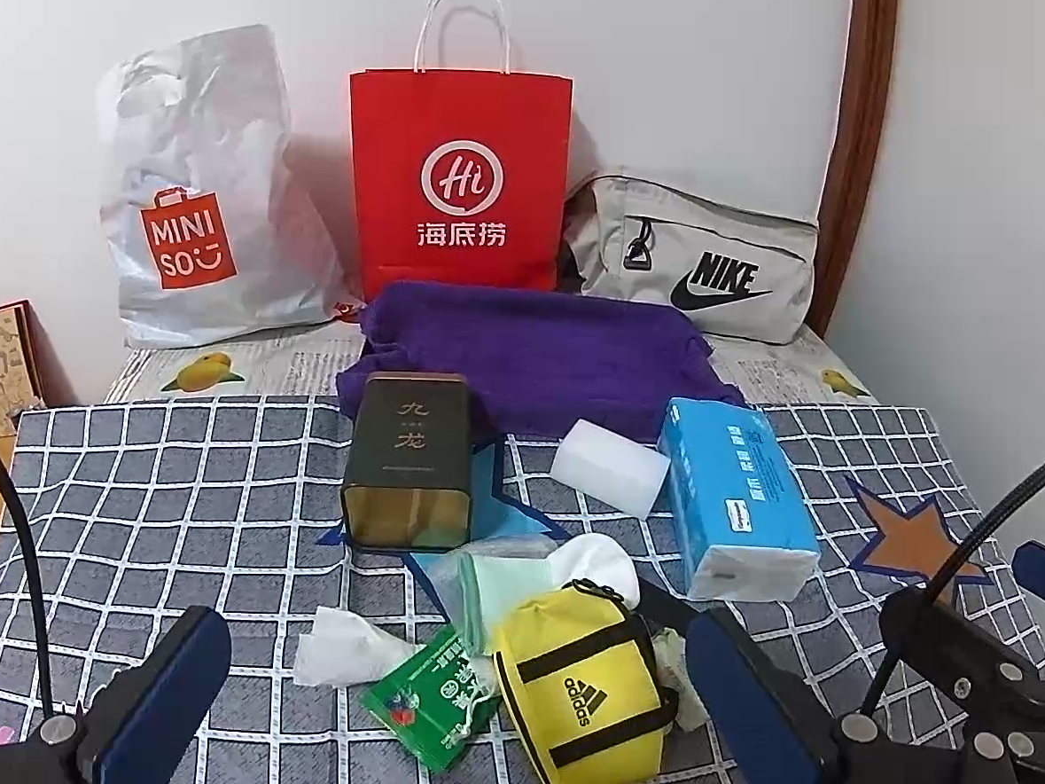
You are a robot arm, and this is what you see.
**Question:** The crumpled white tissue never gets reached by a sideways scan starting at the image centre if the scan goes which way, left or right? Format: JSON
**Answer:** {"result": "right"}

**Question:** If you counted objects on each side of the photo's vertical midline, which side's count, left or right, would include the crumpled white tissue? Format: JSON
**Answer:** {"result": "left"}

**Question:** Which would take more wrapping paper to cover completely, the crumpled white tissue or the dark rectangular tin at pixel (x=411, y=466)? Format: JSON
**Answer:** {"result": "the dark rectangular tin"}

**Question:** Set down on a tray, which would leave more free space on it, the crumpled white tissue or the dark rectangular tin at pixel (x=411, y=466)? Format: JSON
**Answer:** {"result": "the crumpled white tissue"}

